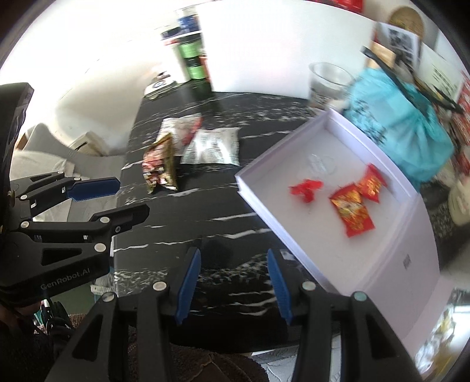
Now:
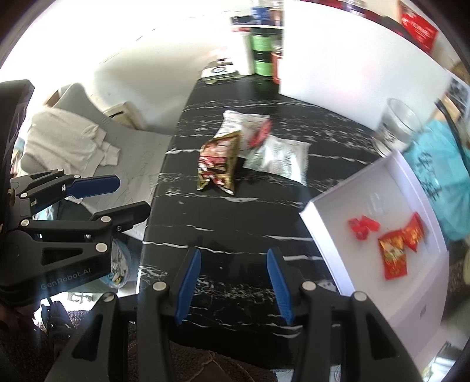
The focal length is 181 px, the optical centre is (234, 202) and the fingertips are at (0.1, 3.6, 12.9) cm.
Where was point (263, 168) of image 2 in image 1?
[198, 160]
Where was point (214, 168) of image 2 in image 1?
[155, 170]
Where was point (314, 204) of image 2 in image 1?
[241, 178]
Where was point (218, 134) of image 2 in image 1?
[156, 141]
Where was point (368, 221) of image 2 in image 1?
[312, 182]
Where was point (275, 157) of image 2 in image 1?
[204, 146]
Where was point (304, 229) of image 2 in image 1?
[246, 206]
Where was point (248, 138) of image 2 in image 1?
[183, 138]
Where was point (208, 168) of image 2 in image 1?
[150, 171]
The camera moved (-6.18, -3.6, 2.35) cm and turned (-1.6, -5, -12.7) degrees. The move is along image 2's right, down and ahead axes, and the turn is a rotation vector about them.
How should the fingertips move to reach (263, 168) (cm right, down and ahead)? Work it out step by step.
Match in image 1: (198, 160)
Lens distortion: small
Corrected for the turn = (198, 160) rotated by (1.6, 5, 12.7) degrees = (224, 150)
Parallax in x = 224 - 263 = -39 px
Pixels from centre = 224 - 234 = -10 px
Depth = (focal length × move right - pixels from centre × move ahead) / parallax = (181 × (-6.18) - (-10) × 2.35) / (-39) = (-1118.58 - (-23.5)) / (-39) = -1095.08 / (-39) = 28.1 cm
Right of the camera = (x - centre x) × depth / focal length = (263 - 234) × 28.1 / 181 = 4.5 cm
Down from the camera = (y - centre y) × depth / focal length = (168 - 202) × 28.1 / 181 = -5.3 cm
From the fingertips = (right, down, depth) - fingertips = (4.5, -5.3, 28.1) - (0.1, 3.6, 12.9) = (4.4, -8.9, 15.2) cm
Between the fingers? no
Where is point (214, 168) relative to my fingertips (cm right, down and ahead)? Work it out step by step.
Match in image 1: (155, 170)
Lens distortion: too large to triangulate
Depth ≈ 26.1 cm
Right of the camera ≈ -3.0 cm
Down from the camera ≈ -5.0 cm
From the fingertips = (right, down, depth) - fingertips = (-3.0, -5.0, 26.1) - (0.1, 3.6, 12.9) = (-3.1, -8.6, 13.2) cm
Between the fingers? no
